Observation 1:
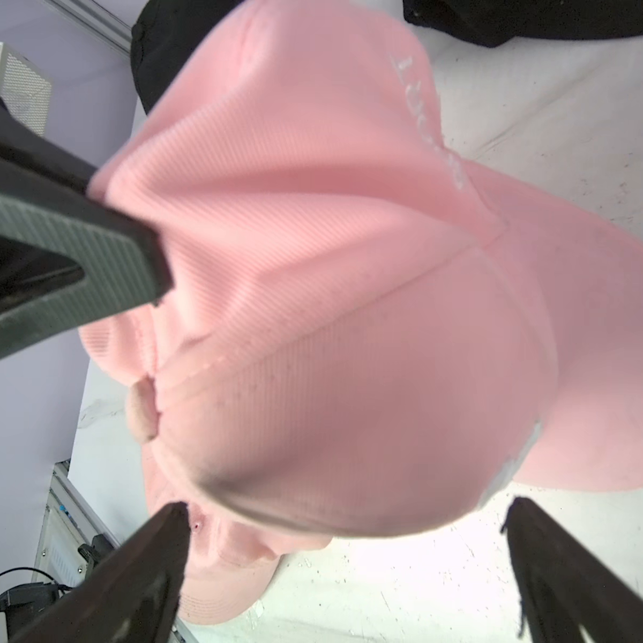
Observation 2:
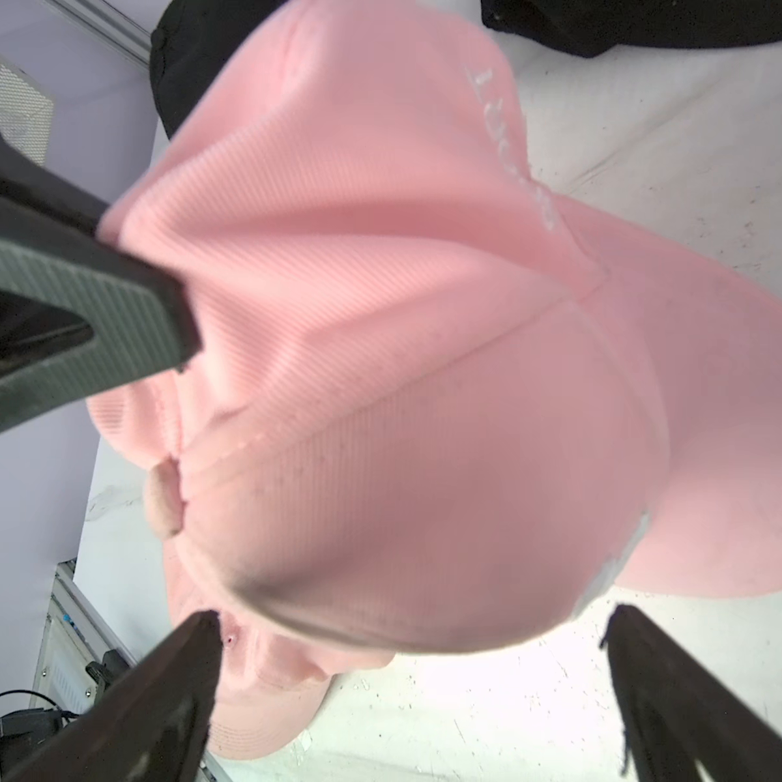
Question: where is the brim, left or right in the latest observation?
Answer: Right

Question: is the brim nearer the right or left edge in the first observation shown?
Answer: Right

